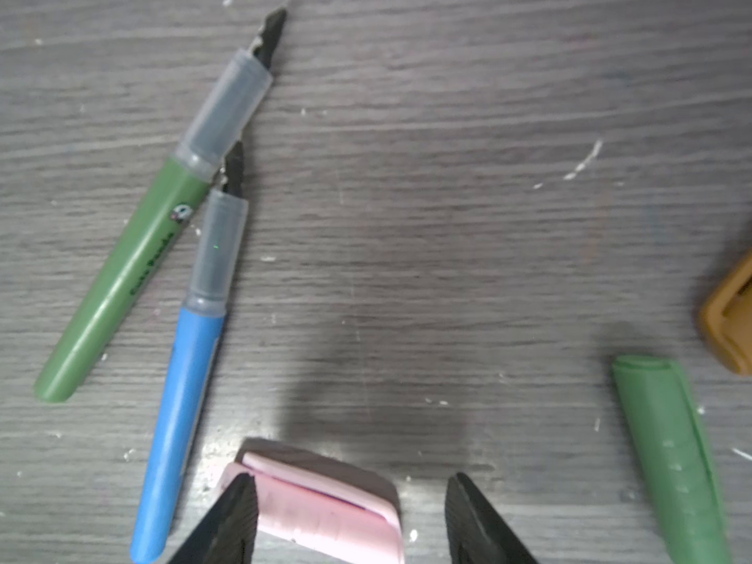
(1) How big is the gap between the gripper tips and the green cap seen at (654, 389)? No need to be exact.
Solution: 3 inches
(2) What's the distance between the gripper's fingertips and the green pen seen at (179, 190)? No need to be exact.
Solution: 4 inches
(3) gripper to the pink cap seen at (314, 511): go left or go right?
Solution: Left
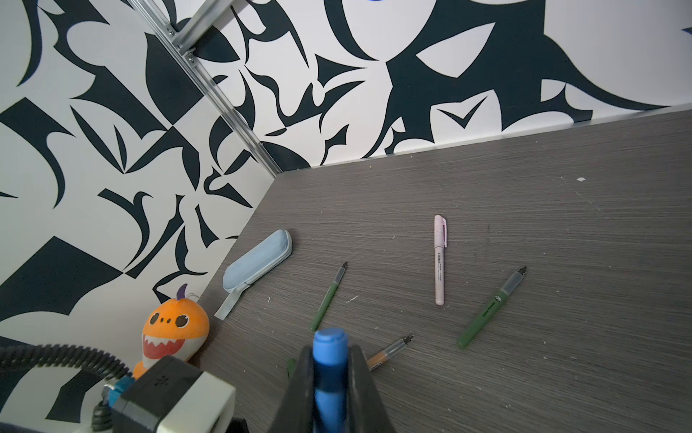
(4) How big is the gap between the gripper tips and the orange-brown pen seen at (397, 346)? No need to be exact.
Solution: 10 inches
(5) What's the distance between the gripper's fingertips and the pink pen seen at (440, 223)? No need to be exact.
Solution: 13 inches
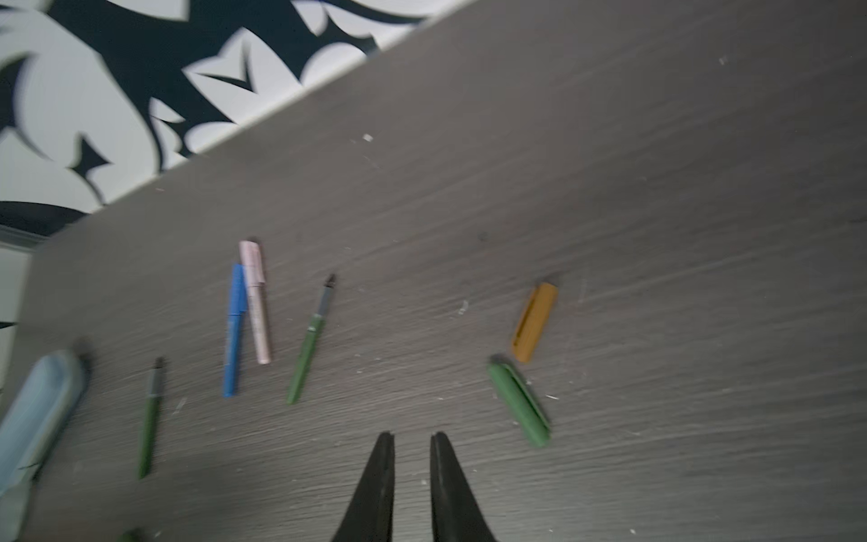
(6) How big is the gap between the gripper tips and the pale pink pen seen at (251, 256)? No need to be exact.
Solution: 13 inches
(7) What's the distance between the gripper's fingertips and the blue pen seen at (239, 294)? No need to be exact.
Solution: 13 inches
